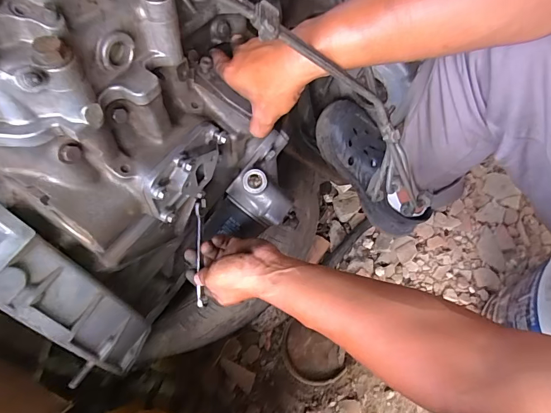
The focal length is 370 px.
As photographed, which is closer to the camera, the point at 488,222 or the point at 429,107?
the point at 429,107

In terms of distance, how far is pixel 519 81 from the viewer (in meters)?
0.29

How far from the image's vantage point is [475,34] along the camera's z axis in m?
0.26

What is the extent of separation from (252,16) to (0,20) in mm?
176

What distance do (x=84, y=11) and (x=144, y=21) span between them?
4.9 centimetres

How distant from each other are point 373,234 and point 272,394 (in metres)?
0.39

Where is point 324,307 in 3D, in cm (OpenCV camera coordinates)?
(4.7, 9.4, 34.3)

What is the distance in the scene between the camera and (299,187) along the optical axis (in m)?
0.72

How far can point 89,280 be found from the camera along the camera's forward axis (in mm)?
438

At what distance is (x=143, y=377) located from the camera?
720 millimetres

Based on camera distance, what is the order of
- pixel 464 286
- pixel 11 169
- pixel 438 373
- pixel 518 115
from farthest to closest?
pixel 464 286 → pixel 11 169 → pixel 518 115 → pixel 438 373

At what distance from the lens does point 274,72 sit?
0.33m

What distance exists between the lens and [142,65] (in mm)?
362

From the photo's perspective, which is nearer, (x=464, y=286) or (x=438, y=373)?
(x=438, y=373)

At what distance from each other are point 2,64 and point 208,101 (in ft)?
0.64

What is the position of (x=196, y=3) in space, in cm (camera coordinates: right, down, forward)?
(-8.5, -22.2, 41.4)

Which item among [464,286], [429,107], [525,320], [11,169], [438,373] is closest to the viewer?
[438,373]

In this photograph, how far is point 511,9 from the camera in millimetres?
237

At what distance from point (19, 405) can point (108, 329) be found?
0.554 feet

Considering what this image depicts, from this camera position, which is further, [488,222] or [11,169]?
[488,222]

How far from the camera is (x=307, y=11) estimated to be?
542 mm

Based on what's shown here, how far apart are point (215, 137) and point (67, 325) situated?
25.6 cm

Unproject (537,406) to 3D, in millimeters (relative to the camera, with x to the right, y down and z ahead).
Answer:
(153, 116, 204)
